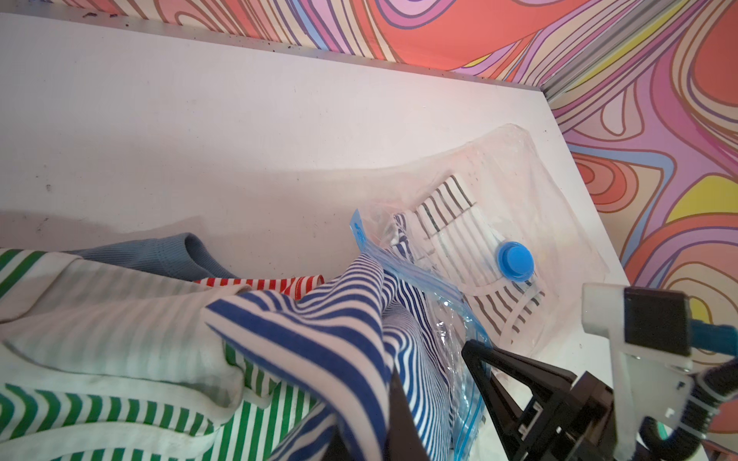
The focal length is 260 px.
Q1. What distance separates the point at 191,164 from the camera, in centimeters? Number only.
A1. 25.1

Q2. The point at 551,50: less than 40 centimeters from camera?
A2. no

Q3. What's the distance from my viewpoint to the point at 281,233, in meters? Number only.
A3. 0.263

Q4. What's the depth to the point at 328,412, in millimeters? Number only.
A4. 71

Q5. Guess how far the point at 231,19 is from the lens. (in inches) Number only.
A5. 12.5

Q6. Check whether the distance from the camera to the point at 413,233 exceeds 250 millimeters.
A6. yes

